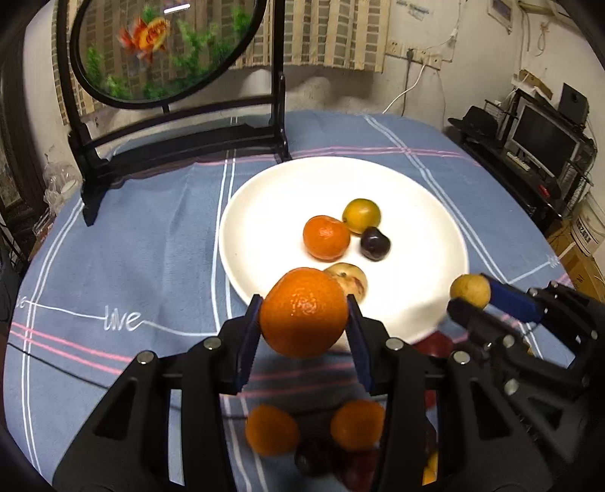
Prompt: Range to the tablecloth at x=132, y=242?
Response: Around 23.1 centimeters

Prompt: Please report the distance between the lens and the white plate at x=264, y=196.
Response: Around 26.5 centimeters

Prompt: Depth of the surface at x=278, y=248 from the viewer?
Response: Around 23.2 centimeters

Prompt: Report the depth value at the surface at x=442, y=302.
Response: Around 17.2 centimeters

